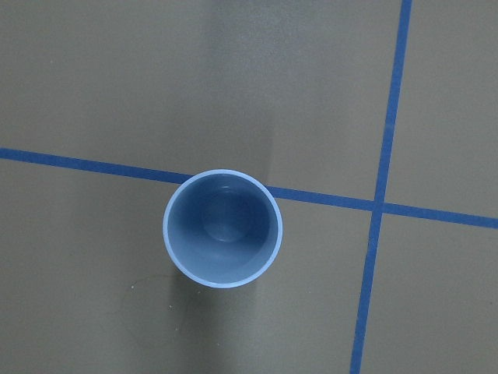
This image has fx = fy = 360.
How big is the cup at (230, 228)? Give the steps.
Real size ≈ 8.0 cm
Edges: (163, 228), (282, 228)
Size in pixels = 282 − 163 = 119 px
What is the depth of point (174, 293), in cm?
34.2
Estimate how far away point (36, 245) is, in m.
0.336
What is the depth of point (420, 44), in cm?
35.1
